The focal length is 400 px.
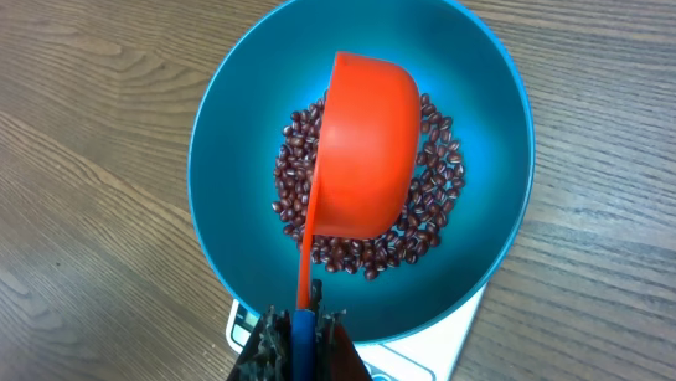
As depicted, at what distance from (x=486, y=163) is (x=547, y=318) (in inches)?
3.94

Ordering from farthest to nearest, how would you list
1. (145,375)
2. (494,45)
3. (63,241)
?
1. (63,241)
2. (145,375)
3. (494,45)

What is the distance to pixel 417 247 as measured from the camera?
0.223 metres

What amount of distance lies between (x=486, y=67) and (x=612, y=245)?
130 mm

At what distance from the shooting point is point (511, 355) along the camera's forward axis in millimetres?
240

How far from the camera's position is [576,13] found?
24.5cm

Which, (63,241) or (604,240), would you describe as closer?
(604,240)

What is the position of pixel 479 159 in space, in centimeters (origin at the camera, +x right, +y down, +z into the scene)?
(7.2, -1.6, 21.2)

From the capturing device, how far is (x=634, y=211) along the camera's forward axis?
225 mm

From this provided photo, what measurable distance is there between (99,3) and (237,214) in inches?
13.83

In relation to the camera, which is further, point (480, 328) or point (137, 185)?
point (137, 185)

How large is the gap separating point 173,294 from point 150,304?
0.093 ft

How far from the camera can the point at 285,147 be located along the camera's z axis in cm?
25.7

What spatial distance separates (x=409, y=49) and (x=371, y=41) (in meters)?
0.022

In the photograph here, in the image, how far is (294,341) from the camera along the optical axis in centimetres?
7.7

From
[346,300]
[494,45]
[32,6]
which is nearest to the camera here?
[494,45]

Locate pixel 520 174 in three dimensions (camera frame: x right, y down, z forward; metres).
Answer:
(0.070, -0.006, 0.161)

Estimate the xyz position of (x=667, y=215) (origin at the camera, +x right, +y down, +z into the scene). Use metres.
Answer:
(0.171, 0.013, 0.220)

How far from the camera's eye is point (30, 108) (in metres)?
0.450

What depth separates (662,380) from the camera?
21.4cm

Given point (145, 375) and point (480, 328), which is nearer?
point (480, 328)

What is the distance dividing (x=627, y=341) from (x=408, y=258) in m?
0.121

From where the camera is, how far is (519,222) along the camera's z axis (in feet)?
0.490
